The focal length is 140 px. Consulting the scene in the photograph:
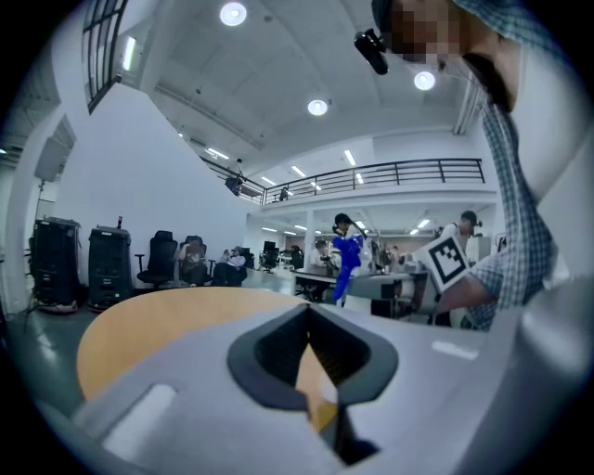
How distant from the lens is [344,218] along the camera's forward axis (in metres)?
1.685
